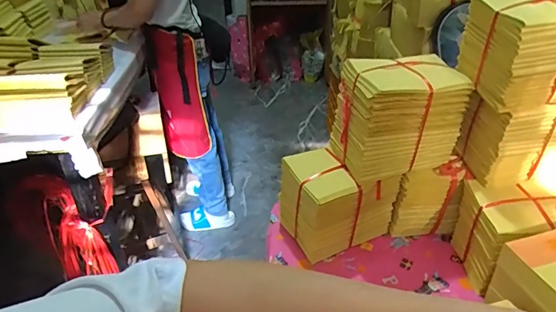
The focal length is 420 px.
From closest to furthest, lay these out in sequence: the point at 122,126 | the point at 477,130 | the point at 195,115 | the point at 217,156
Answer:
1. the point at 477,130
2. the point at 122,126
3. the point at 195,115
4. the point at 217,156

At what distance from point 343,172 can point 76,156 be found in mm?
681

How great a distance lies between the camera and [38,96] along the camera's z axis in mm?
967

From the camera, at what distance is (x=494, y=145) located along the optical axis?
0.592 meters

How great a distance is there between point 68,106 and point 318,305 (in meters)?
0.950

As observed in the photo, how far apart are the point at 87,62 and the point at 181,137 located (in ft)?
1.895

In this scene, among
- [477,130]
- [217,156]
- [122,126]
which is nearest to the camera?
[477,130]

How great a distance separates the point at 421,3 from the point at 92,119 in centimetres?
98.3

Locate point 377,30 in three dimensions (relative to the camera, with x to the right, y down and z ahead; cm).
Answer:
(40.7, -51.4, 167.1)

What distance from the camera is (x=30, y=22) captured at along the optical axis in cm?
163.7

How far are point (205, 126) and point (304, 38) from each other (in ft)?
4.747

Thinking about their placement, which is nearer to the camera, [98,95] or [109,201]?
[98,95]

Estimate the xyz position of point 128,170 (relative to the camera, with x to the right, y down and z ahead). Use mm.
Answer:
(-488, 47, 1390)

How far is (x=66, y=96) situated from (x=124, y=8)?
20.21 inches

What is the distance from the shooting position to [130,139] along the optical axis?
140.9 cm

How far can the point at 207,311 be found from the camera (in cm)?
26.3

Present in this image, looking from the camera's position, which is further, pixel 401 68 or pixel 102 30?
pixel 102 30

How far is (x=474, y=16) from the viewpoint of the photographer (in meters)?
0.570

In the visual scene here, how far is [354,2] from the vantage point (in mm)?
1859

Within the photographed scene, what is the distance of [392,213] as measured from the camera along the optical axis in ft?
2.327

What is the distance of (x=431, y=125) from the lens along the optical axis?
1.995 ft

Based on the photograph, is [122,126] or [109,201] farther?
[122,126]

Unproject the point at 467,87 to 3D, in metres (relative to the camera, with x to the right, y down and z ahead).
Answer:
(0.274, -0.099, 0.587)
